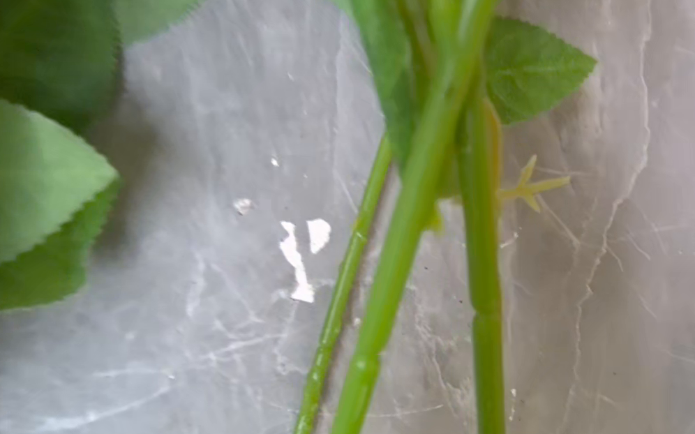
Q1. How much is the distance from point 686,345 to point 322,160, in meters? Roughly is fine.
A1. 0.19 meters

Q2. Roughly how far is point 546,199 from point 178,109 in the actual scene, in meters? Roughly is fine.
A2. 0.12 meters

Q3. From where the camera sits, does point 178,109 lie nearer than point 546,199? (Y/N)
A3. Y

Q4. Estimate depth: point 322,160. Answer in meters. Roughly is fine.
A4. 0.15 meters

